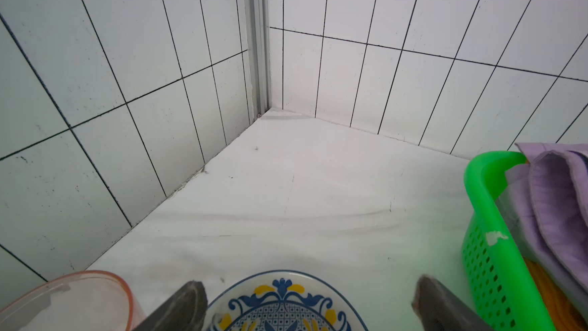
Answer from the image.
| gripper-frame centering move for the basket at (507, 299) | right 12.5 cm and down 4.3 cm |
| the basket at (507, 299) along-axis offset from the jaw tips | 2.1 cm |
